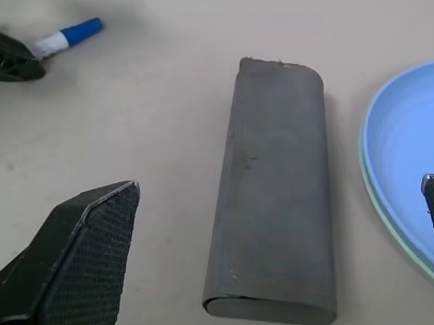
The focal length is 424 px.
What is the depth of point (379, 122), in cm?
25.6
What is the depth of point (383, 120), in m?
0.259
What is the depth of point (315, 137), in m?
0.247
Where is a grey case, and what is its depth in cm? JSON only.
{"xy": [273, 202], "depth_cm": 21.9}
